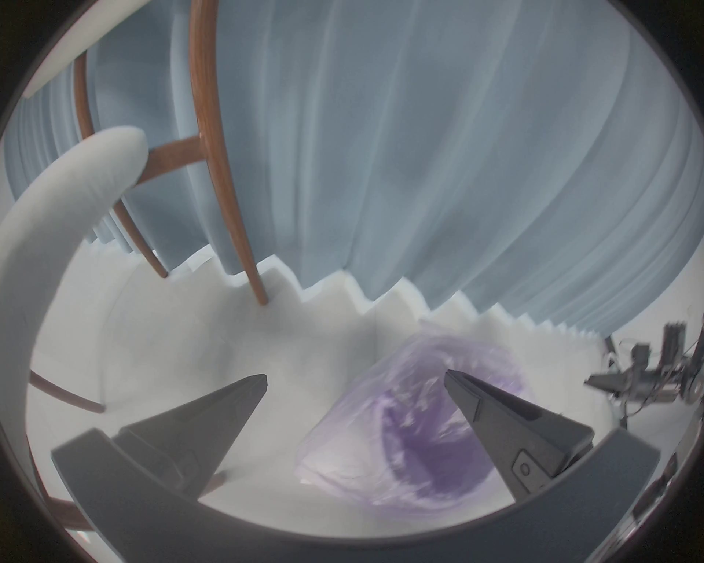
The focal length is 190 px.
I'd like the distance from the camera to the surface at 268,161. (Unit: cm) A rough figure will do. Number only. 26
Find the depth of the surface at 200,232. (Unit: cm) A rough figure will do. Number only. 43
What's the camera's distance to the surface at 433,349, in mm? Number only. 233
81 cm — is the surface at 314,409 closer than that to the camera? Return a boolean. true
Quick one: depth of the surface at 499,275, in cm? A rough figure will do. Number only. 46
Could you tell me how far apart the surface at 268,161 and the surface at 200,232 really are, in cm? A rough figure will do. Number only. 34
